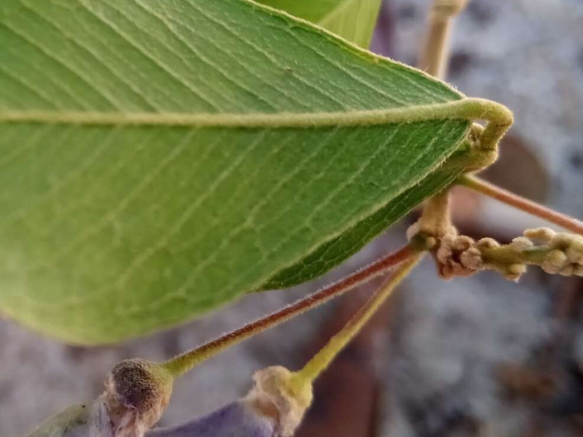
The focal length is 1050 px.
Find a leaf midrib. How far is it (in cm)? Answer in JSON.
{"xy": [200, 118], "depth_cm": 9.1}
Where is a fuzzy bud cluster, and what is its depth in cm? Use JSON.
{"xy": [509, 255], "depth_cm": 11.1}
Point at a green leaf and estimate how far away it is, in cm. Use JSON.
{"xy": [115, 132], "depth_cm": 8.9}
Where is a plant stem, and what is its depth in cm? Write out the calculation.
Pixel: (285, 312)
Opposite edges: (167, 370), (414, 251)
Apparent size = √((414 − 167)² + (370 − 251)²) = 274 px
Actual size ≈ 3.0 cm
Distance from the camera = focal length × actual size ÷ apparent size = 1050 × 3.0 ÷ 274 = 11.5 cm
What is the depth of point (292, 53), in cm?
9.9
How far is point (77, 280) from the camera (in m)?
0.084
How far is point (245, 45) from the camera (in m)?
0.097
